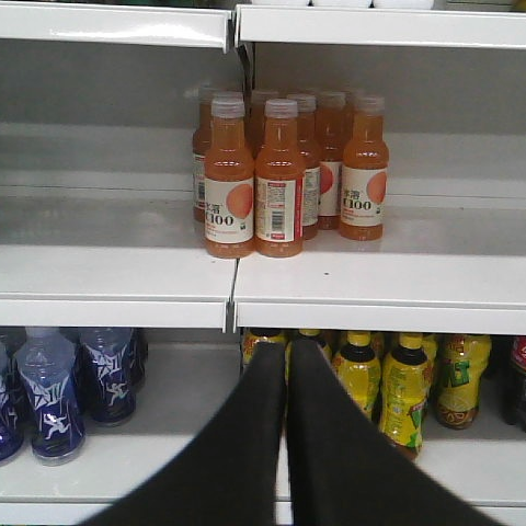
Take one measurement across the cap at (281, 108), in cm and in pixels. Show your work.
Actual size ≈ 3.8 cm
Endpoints: (265, 108), (297, 108)
Apparent size = 297 - 265 = 32 px
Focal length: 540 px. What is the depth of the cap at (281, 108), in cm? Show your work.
Depth = focal length × actual size / apparent size = 540 × 3.8 / 32 = 64.1 cm
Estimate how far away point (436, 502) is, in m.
0.063
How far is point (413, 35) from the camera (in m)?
0.484
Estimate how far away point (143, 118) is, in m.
0.861
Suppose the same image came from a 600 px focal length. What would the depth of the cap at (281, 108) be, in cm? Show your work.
Depth = focal length × actual size / apparent size = 600 × 3.8 / 32 = 71.2 cm
